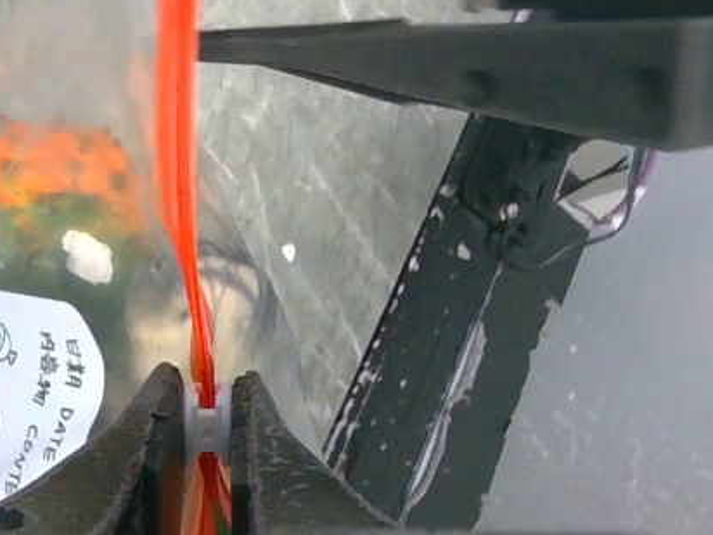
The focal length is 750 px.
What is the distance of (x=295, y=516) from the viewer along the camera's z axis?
0.075 meters

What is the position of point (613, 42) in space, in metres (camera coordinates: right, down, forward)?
(0.043, -0.038, 0.137)

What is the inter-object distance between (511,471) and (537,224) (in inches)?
6.66

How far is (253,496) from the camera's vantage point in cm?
8.1

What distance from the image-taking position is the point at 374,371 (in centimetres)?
46.0

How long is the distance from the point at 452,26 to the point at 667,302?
51.1 cm

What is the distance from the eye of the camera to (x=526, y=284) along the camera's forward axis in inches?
21.01

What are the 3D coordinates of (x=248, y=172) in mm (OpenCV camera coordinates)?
(-65, -56, 438)

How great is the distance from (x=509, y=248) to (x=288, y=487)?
0.459 m

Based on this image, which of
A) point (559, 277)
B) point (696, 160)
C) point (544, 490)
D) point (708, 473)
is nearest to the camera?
point (544, 490)

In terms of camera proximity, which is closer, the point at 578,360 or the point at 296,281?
the point at 296,281

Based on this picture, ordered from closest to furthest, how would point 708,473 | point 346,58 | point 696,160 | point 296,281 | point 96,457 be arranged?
point 96,457 → point 346,58 → point 296,281 → point 708,473 → point 696,160

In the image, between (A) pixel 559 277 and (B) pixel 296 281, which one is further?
(A) pixel 559 277

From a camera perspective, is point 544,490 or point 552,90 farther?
point 544,490

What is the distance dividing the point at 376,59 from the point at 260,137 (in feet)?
0.970

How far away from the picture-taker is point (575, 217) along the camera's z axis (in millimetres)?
569

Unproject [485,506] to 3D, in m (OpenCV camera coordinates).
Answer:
(0.079, 0.151, 0.483)

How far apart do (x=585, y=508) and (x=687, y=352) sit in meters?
0.162

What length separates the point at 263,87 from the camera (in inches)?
17.85

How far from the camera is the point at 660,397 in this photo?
588 mm

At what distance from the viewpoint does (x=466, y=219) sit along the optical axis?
1.698 ft

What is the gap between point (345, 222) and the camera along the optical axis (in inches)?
18.44

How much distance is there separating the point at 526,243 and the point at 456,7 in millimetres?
174
